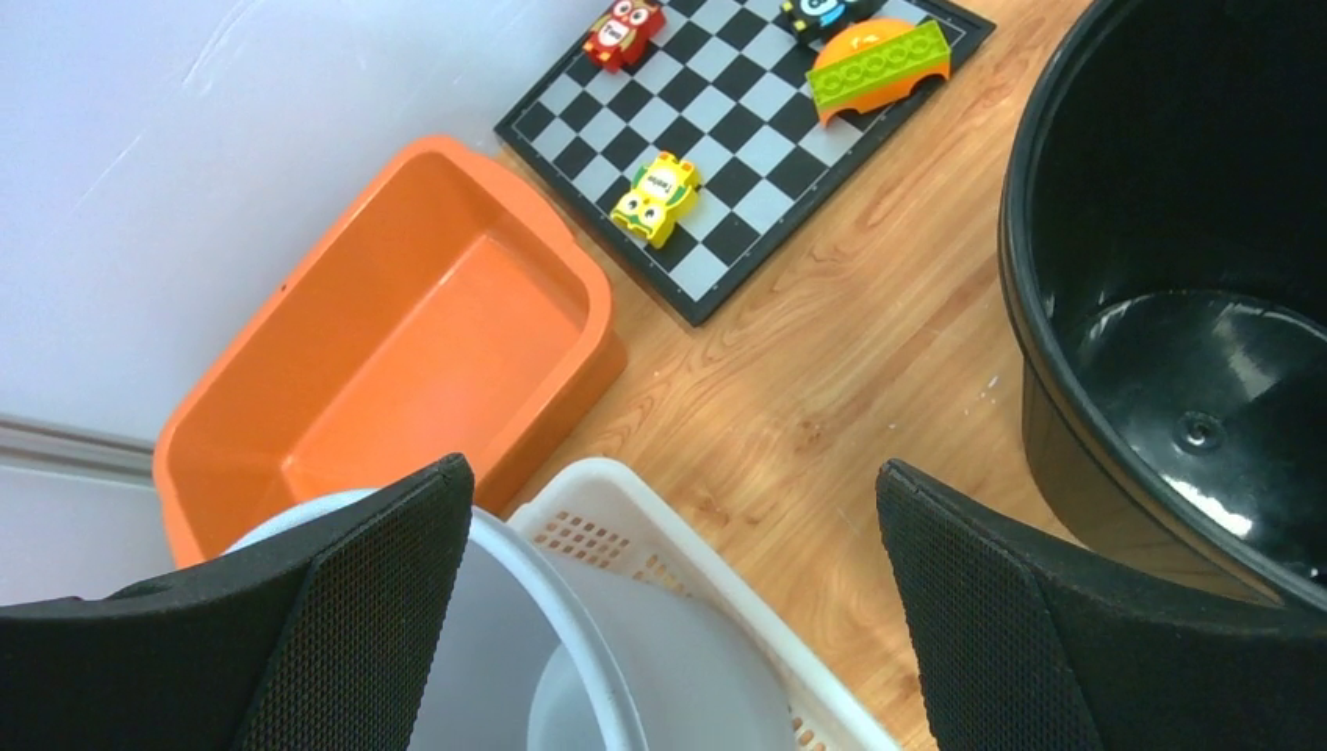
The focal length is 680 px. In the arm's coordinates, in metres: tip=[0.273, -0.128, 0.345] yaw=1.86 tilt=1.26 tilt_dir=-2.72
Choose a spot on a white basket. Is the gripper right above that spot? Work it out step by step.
White basket: at (596, 517)
Going straight down, the gripper lands at: (869, 580)
Error right in the picture ≈ -0.163 m
Error up in the picture ≈ 0.036 m
Picture right, in the arm's axes = (cos(yaw), sin(yaw)) = (cos(1.86), sin(1.86)) = (-0.285, 0.958)
Picture up, in the arm's axes = (-sin(yaw), cos(yaw)) = (-0.958, -0.285)
Move = error right × picture right + error up × picture up = -0.163 × (-0.285, 0.958) + 0.036 × (-0.958, -0.285) = (0.012, -0.166) m
Target = tip + move = (0.273, -0.128) + (0.012, -0.166) = (0.285, -0.294) m
Length of the move = √(0.012² + (-0.166)²) = 0.166 m
Lined up (within 0.02 m)? 0.166 ≥ 0.02, so no
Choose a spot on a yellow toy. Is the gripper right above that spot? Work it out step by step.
Yellow toy: at (656, 202)
Going straight down, the gripper lands at: (869, 580)
Error right in the picture ≈ -0.136 m
Error up in the picture ≈ 0.284 m
Picture right, in the arm's axes = (cos(yaw), sin(yaw)) = (cos(1.86), sin(1.86)) = (-0.285, 0.958)
Picture up, in the arm's axes = (-sin(yaw), cos(yaw)) = (-0.958, -0.285)
Move = error right × picture right + error up × picture up = -0.136 × (-0.285, 0.958) + 0.284 × (-0.958, -0.285) = (-0.233, -0.211) m
Target = tip + move = (0.273, -0.128) + (-0.233, -0.211) = (0.040, -0.339) m
Length of the move = √((-0.233)² + (-0.211)²) = 0.314 m
Lined up (within 0.02 m)? 0.314 ≥ 0.02, so no
